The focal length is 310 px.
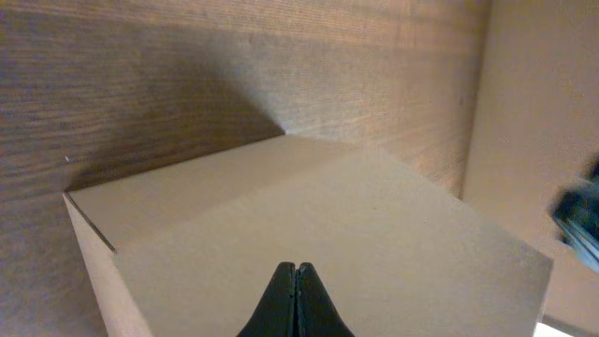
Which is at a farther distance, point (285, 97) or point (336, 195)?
point (285, 97)

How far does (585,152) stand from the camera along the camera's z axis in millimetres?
688

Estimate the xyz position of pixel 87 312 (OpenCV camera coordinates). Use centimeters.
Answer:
(-14.6, 9.8, 20.7)

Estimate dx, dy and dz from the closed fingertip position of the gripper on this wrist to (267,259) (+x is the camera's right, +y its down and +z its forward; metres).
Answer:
(-0.015, 0.010, 0.054)

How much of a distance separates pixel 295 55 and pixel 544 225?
825mm

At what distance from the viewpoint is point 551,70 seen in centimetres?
69.3

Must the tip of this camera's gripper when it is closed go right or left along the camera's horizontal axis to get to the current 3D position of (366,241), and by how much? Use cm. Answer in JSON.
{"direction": "right", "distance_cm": 3.7}

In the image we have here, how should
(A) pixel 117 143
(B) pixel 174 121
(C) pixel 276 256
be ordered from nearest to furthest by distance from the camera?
(C) pixel 276 256 → (A) pixel 117 143 → (B) pixel 174 121

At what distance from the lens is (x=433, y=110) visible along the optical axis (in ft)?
1.975

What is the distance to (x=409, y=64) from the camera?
19.30 inches

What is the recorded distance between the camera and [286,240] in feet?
0.532

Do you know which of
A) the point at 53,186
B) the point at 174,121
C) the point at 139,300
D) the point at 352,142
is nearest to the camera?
the point at 139,300

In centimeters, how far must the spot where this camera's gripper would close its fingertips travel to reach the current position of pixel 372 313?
5.0

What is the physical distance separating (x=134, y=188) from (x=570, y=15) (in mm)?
899

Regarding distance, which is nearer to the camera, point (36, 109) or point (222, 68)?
point (36, 109)

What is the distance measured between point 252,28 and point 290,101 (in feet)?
0.259

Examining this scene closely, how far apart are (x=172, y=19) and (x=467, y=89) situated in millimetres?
733

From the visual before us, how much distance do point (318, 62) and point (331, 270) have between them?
250mm

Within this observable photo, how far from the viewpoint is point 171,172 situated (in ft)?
0.730

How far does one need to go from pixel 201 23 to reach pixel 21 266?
0.197 metres

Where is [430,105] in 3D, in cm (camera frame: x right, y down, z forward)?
(25.1, -12.4, 58.5)

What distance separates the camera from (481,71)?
790 mm

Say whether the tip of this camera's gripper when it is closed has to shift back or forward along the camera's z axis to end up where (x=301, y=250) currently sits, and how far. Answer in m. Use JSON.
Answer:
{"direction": "forward", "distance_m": 0.061}

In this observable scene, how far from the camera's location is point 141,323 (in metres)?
0.122

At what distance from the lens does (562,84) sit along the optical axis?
26.99 inches

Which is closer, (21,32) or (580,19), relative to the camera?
(21,32)

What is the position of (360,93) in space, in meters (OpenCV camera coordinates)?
(0.081, -0.101, 0.403)
